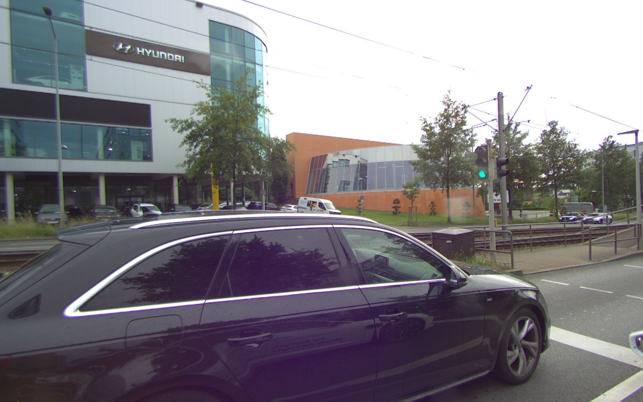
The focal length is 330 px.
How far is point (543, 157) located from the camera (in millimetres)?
46117

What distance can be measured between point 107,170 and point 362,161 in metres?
36.6

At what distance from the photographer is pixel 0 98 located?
25581 mm

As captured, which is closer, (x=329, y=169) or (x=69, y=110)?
(x=69, y=110)

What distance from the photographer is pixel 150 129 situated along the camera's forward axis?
31169 millimetres

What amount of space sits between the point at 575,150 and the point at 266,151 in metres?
45.7

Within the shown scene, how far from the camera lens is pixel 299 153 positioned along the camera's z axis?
209 feet

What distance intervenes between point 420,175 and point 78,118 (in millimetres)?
32621

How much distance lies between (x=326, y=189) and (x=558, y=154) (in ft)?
114

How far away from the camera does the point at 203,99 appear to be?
1949 millimetres

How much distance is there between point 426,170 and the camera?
35.7 m

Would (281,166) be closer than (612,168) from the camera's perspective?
Yes

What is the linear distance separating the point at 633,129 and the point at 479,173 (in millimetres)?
8355

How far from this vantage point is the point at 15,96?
26104 mm

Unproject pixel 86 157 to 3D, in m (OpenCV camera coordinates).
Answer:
(-20.04, -3.59, 28.53)

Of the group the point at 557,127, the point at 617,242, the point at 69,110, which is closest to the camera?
the point at 617,242

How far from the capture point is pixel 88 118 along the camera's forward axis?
2854 cm

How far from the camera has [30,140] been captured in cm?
2652

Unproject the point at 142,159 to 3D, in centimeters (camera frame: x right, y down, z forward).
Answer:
(-1654, -367, 3072)

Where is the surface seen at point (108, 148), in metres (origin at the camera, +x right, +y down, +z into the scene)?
(-18.82, -4.41, 29.46)

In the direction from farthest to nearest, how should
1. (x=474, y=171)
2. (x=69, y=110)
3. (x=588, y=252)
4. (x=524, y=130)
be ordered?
1. (x=524, y=130)
2. (x=69, y=110)
3. (x=588, y=252)
4. (x=474, y=171)

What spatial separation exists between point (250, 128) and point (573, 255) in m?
19.7
